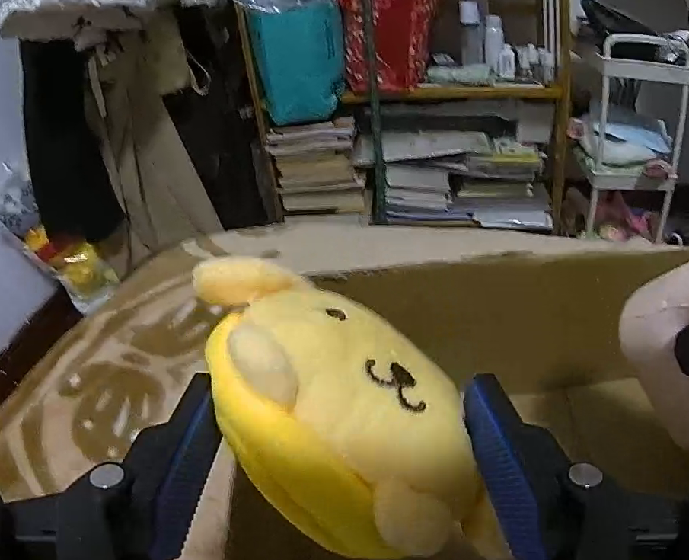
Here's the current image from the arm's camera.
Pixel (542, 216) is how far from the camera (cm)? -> 102.5
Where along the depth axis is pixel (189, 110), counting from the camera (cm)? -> 99.4
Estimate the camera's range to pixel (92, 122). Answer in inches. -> 32.3
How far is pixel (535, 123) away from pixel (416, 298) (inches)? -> 35.9
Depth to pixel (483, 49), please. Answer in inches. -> 36.0
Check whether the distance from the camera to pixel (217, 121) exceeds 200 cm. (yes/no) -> no
